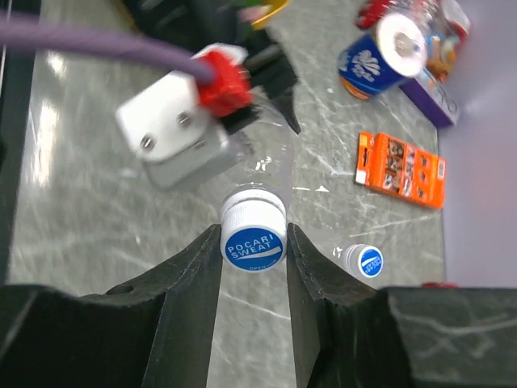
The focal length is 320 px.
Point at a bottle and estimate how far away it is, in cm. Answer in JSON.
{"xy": [361, 260], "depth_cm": 29.2}
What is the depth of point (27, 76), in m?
0.381
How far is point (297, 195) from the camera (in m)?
0.513
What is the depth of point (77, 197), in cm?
38.8
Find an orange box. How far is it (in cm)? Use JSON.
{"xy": [393, 167], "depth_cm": 56.9}
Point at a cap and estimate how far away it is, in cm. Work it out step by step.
Position in the image: (254, 214)
Opposite edges: (253, 189), (253, 272)
Span in the image = 272 - 189 = 83 px
Actual span ≈ 3.6 cm
Distance = focal length × actual span / span in the image = 320 × 3.6 / 83 = 13.9 cm
